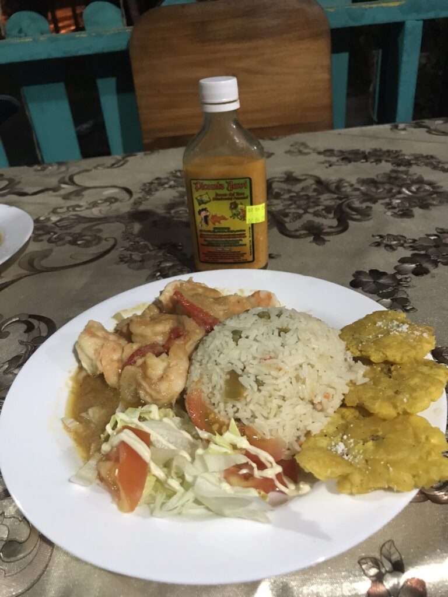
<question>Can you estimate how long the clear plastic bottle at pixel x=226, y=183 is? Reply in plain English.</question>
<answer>around 0.144 meters</answer>
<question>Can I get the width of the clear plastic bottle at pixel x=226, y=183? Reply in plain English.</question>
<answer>Best guess: 0.059 meters.</answer>
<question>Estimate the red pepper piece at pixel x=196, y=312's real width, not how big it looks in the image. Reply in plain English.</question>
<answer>It's about 0.010 meters across.</answer>
